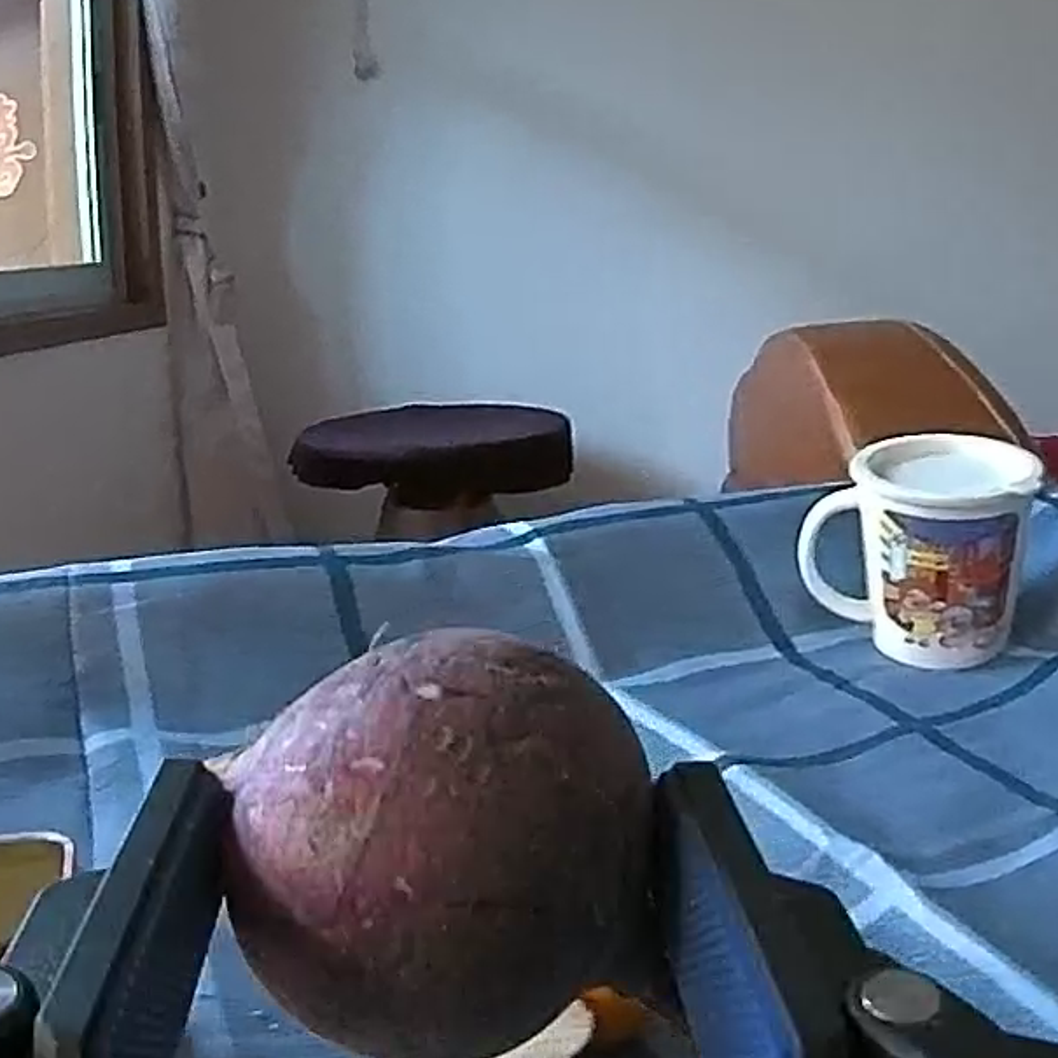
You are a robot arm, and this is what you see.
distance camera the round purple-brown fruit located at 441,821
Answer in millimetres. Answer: That's 96 millimetres.
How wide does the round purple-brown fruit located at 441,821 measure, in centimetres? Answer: Probably around 4.6 centimetres.
